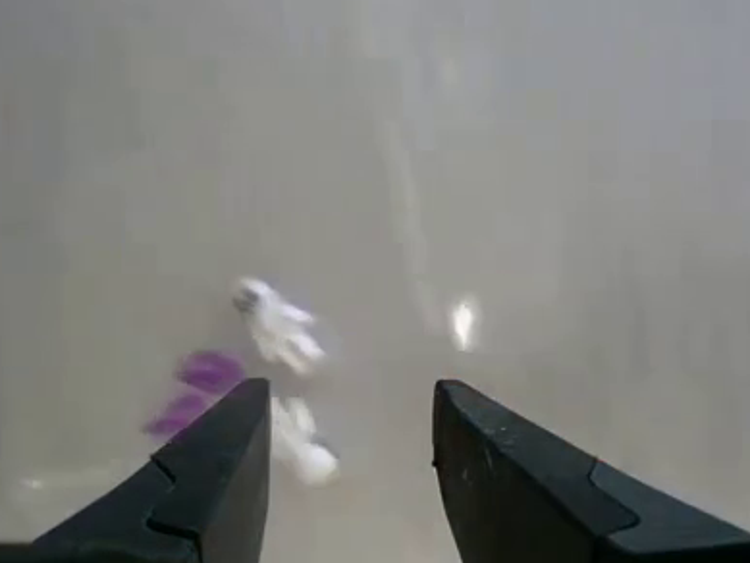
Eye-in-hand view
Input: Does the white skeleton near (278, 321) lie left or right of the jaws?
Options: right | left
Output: left
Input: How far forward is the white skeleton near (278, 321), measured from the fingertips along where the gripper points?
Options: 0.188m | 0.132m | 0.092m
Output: 0.092m
